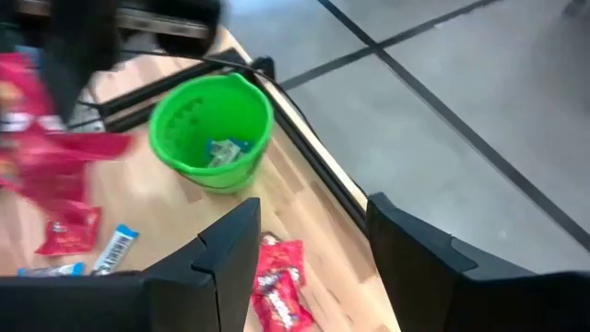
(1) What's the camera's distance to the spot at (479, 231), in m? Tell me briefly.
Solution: The camera is separated from the spot at (479, 231) by 1.330 metres.
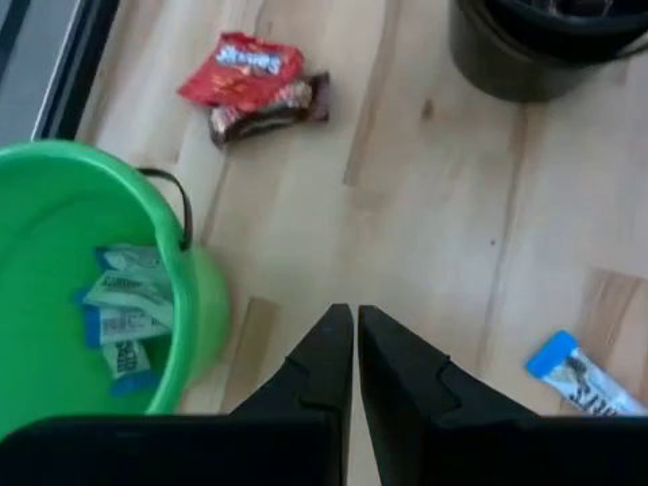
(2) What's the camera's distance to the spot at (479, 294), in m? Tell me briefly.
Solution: The camera is separated from the spot at (479, 294) by 0.299 metres.
